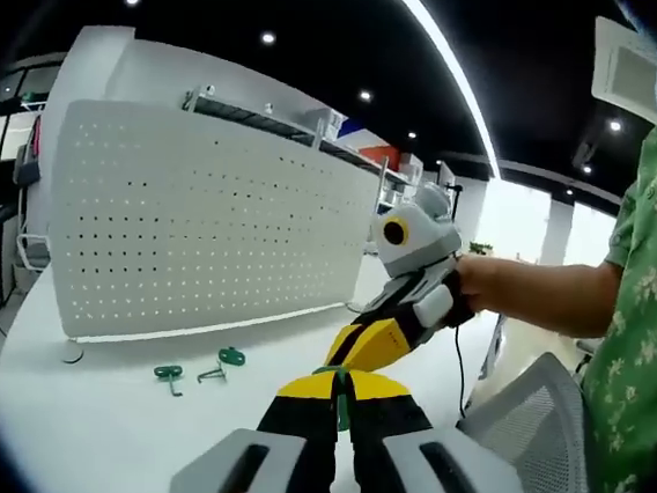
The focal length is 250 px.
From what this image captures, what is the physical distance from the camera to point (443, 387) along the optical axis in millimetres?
365

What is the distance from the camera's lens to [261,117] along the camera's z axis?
2259mm

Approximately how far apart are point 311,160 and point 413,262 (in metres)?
0.34

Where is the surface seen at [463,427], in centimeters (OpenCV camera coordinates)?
(20.3, 27.4, 25.2)

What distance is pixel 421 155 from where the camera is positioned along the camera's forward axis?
524.2 centimetres

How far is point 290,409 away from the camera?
70 millimetres

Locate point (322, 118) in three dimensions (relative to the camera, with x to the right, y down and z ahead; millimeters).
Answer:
(-93, -1610, 2783)

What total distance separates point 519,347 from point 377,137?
4349mm

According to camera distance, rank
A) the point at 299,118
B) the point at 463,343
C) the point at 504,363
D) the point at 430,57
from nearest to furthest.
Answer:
1. the point at 463,343
2. the point at 504,363
3. the point at 430,57
4. the point at 299,118

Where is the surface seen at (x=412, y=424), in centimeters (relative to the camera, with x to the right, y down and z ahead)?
(2.5, 5.4, 5.7)

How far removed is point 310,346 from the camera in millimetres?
445

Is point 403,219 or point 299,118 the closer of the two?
point 403,219

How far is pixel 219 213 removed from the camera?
0.37m

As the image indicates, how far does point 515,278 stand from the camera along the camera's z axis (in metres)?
0.20

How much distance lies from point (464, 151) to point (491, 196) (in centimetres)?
125.3

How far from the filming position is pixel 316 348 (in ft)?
1.44

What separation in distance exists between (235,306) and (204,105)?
91.21 inches

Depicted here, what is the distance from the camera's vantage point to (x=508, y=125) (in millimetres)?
2723

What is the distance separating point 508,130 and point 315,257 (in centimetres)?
423.3

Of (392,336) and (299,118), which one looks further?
(299,118)

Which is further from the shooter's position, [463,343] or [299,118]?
[299,118]

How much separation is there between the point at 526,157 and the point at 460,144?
1.45m

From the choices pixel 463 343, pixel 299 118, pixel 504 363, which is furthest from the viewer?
pixel 299 118
